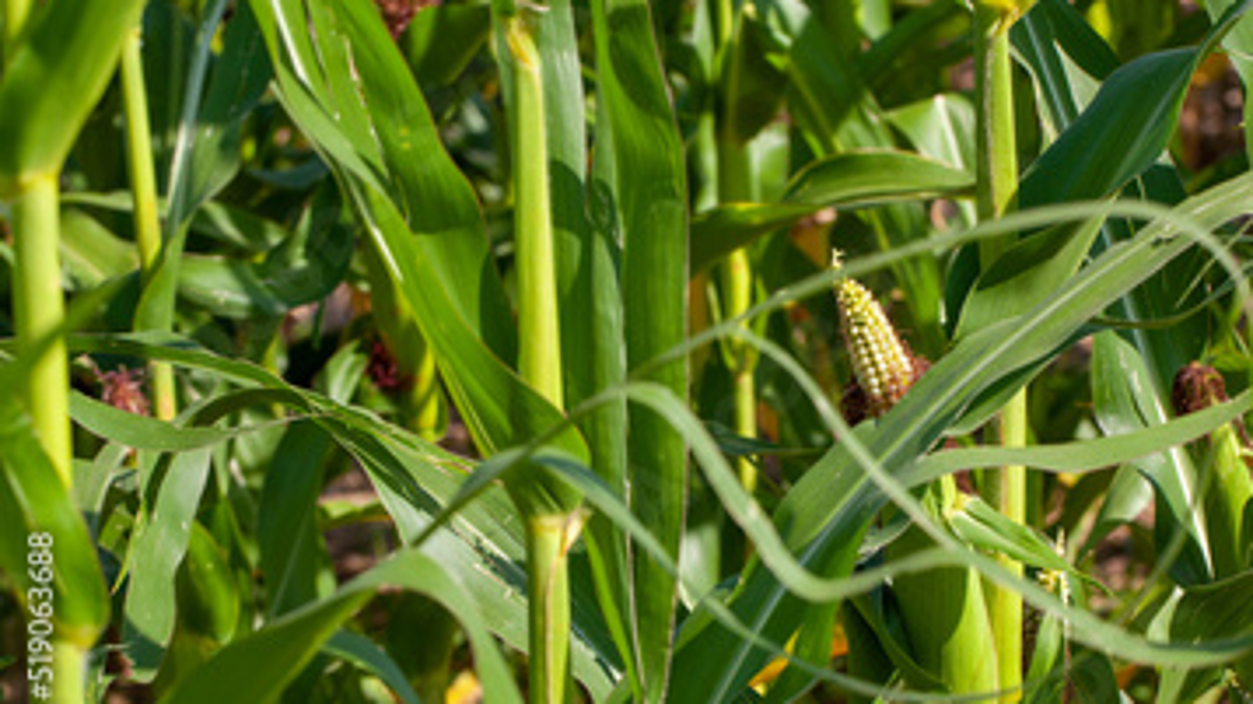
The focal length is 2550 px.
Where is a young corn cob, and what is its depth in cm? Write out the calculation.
Position in the image: (873, 352)
Edge pixels: (838, 253), (883, 411)
Size in the image = √((883 - 838)² + (411 - 253)²) = 164 px
True size ≈ 8.5 cm
Depth = focal length · true size / size in the image = 2550 · 8.5 / 164 = 132.2 cm
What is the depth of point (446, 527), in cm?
136.1
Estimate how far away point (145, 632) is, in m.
1.492
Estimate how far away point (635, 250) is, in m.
1.270
